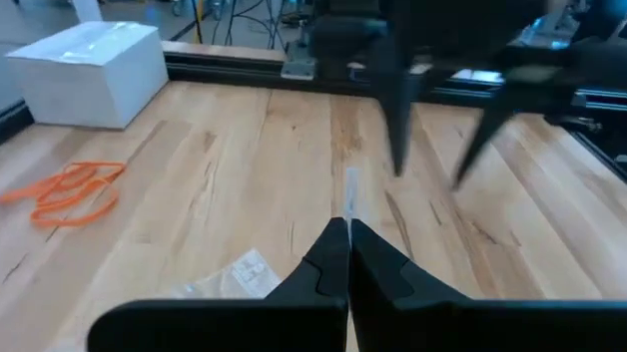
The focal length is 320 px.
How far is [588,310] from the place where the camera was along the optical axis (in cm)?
3.4

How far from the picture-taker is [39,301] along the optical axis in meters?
0.220

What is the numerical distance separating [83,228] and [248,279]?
0.150 meters

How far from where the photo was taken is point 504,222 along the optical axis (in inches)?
12.43

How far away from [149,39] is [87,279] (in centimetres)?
33.3

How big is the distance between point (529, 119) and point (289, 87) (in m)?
0.383

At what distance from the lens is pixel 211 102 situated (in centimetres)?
46.0

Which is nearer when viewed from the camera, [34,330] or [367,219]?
[34,330]

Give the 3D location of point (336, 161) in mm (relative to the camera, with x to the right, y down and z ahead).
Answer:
(27, -17, 374)

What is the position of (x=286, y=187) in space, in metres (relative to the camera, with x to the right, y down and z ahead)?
(-0.028, 0.012, 0.331)

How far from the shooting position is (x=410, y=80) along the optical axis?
218 millimetres

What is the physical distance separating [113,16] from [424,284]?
3.860 m

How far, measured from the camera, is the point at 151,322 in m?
0.035

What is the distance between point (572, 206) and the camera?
1.126 ft

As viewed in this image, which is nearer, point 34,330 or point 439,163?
point 34,330

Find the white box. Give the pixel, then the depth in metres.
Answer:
(90, 61), 0.344 metres

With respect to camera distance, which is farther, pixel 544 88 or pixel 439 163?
pixel 439 163

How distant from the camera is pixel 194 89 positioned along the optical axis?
49.0 cm
